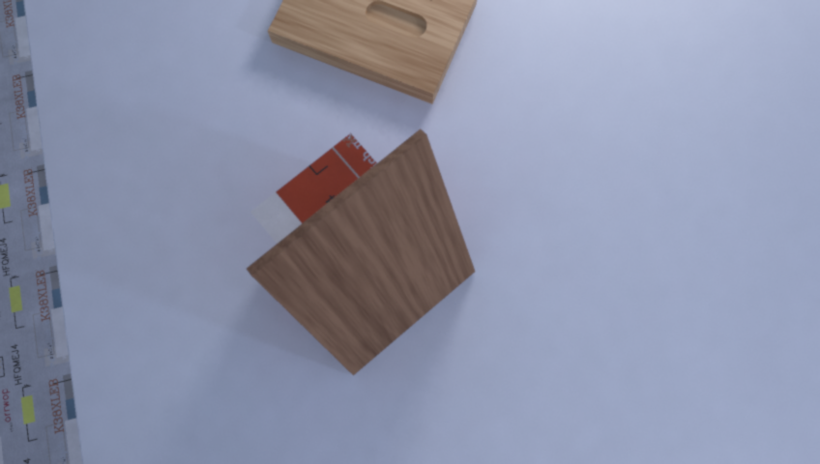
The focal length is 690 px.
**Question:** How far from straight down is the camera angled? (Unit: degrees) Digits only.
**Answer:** 13

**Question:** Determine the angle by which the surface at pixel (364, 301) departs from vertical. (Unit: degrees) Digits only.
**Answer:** 20

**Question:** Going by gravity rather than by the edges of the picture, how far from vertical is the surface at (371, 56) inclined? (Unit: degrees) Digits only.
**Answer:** 90

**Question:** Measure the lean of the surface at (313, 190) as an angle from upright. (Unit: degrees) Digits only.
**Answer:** 90

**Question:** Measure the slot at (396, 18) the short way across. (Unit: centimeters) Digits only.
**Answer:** 2.7

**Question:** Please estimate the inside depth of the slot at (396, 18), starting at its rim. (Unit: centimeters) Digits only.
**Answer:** 0.7

